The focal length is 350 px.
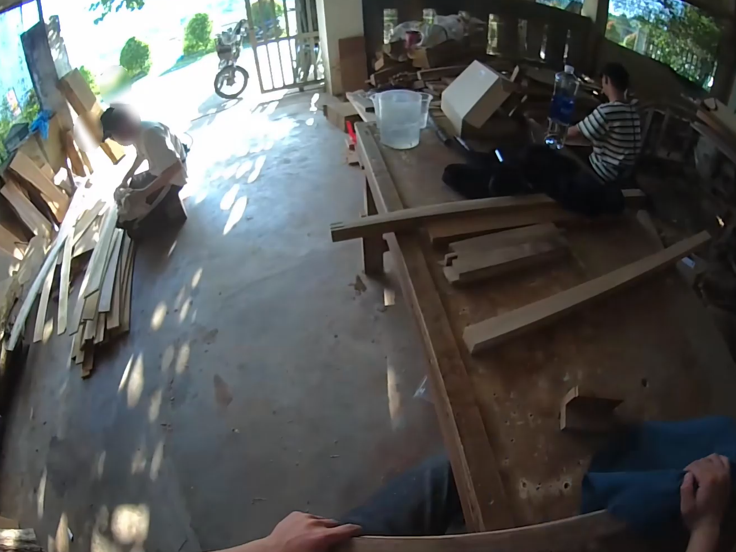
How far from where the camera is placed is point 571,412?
0.444 metres

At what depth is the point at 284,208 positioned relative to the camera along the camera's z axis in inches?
75.34

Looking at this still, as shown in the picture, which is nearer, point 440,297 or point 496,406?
point 496,406

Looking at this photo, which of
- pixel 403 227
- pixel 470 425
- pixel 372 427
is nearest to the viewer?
pixel 470 425

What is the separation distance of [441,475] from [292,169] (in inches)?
82.71

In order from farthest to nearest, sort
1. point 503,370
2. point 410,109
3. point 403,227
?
point 410,109
point 403,227
point 503,370

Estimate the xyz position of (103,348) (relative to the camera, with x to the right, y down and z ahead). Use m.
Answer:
(-1.253, 0.324, 1.240)

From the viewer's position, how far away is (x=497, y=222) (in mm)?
713

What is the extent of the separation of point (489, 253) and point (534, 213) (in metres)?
0.188

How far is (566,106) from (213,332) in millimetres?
1596

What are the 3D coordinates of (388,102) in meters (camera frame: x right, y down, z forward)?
(0.061, -0.534, 0.959)

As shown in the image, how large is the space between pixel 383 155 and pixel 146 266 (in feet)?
4.995

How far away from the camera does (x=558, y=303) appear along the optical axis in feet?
1.862

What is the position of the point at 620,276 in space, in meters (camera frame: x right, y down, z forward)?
(0.551, -0.006, 0.604)

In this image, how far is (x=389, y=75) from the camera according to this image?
106.07 inches

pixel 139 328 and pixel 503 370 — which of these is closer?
pixel 503 370

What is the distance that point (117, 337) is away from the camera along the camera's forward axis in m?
1.331

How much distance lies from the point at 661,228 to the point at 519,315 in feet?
6.228

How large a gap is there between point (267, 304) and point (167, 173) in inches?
42.33

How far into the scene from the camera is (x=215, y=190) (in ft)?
6.963

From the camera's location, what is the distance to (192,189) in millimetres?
2111

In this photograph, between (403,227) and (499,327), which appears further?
(403,227)

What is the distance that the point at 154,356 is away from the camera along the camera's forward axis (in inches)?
50.27
